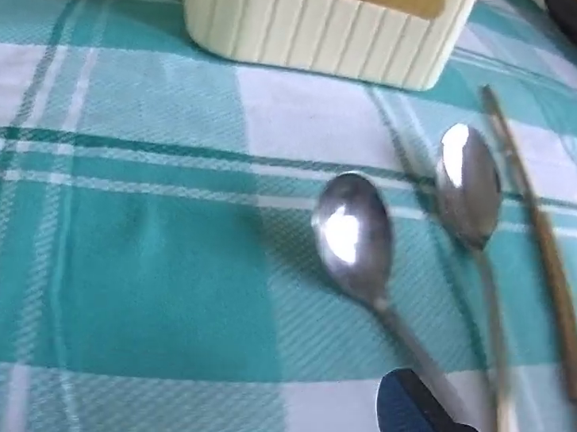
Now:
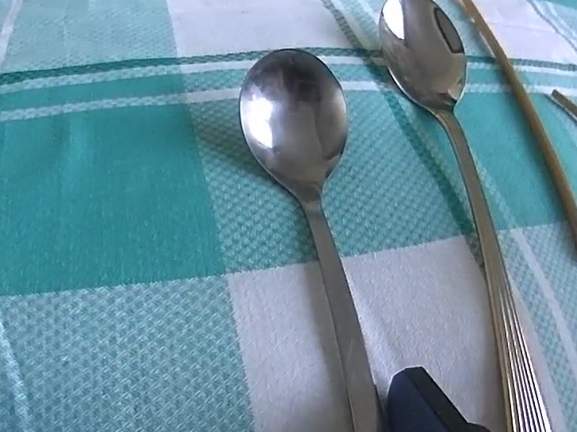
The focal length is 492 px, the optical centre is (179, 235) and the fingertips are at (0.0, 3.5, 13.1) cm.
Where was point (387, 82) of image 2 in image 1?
[432, 213]
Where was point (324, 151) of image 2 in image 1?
[379, 279]
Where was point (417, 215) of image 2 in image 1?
[445, 346]
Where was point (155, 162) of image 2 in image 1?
[224, 262]
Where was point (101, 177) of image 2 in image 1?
[174, 269]
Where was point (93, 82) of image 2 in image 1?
[169, 164]
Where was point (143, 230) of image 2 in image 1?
[210, 328]
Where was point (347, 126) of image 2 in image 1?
[395, 253]
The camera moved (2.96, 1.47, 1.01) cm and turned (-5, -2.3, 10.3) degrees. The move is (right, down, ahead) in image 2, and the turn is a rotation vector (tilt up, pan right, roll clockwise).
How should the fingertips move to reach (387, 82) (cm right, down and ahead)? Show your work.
Match in image 1: (432, 213)
Lens distortion: too large to triangulate
Depth by eye ≈ 17.9 cm
Right of the camera ≈ 8.4 cm
Down from the camera ≈ -6.2 cm
Offset = (right, down, depth) − fingertips = (8.4, -6.2, 17.9) − (0.0, 3.5, 13.1) = (8.4, -9.7, 4.8) cm
Is that point where the fingertips would close? no
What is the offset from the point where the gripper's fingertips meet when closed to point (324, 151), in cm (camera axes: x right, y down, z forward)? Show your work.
Match in image 1: (379, 279)
Lens distortion: too large to triangulate
Depth by eye ≈ 14.4 cm
Right of the camera ≈ 4.4 cm
Down from the camera ≈ -2.6 cm
Offset = (right, down, depth) − fingertips = (4.4, -2.6, 14.4) − (0.0, 3.5, 13.1) = (4.4, -6.1, 1.3) cm
Is that point where the fingertips would close? no
